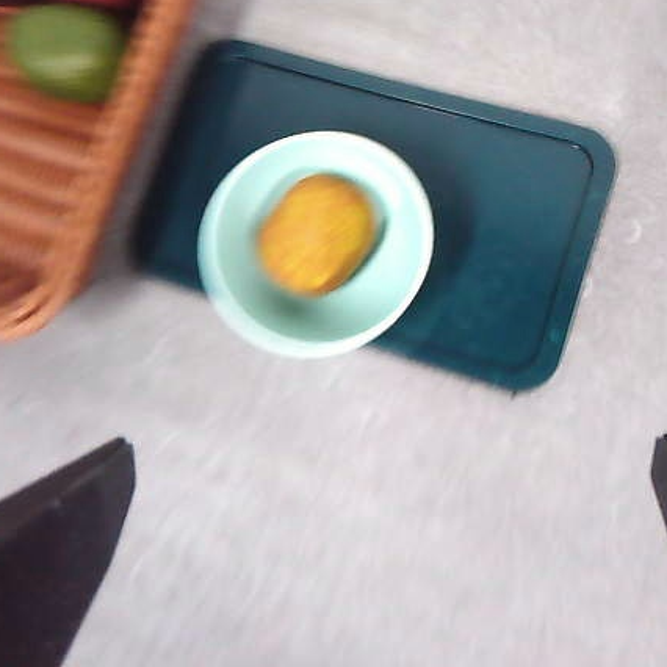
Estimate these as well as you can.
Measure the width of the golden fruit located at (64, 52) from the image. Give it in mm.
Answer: 66 mm.
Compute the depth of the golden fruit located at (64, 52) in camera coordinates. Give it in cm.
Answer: 40.2 cm.
